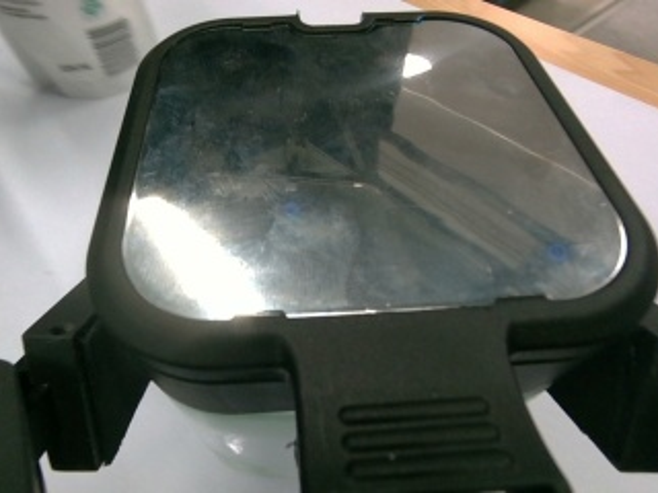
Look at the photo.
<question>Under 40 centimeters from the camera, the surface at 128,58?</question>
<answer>Yes</answer>
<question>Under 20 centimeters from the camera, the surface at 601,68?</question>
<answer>No</answer>
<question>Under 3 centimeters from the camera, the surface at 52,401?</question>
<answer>No</answer>
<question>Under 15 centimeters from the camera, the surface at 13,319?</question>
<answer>No</answer>
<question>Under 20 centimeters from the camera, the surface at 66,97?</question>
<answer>No</answer>
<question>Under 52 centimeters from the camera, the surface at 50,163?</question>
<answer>Yes</answer>
